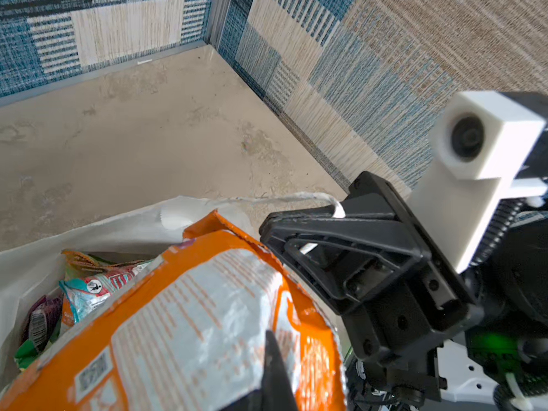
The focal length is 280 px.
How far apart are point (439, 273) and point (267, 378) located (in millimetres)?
128

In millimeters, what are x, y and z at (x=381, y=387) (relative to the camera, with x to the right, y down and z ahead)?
(159, 254, 441)

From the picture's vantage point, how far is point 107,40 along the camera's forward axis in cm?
54.7

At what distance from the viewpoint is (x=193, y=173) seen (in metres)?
0.543

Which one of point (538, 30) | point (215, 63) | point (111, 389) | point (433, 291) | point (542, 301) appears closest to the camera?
point (111, 389)

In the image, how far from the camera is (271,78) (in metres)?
0.723

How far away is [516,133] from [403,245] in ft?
0.221

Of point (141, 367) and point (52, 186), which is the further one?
point (52, 186)

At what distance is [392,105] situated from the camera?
1.863 ft

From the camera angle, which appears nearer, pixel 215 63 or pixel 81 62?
pixel 81 62

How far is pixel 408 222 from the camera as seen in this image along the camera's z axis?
17.5cm

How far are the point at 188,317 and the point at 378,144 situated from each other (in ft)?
2.065

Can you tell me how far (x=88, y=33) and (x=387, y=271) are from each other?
65.6cm

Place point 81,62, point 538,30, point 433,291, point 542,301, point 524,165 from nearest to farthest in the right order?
point 524,165, point 433,291, point 542,301, point 538,30, point 81,62

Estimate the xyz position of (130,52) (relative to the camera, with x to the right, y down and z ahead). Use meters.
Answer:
(-0.337, -0.334, 0.606)

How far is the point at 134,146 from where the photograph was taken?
0.515 meters

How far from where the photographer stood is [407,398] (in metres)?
0.400

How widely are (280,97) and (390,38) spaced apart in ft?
0.998

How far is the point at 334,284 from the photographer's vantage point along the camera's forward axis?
180 mm

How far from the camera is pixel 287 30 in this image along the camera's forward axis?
2.042 feet

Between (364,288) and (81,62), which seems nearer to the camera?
(364,288)

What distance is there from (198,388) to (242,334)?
0.017m

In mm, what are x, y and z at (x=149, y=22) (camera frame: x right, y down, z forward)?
(-285, -390, 591)
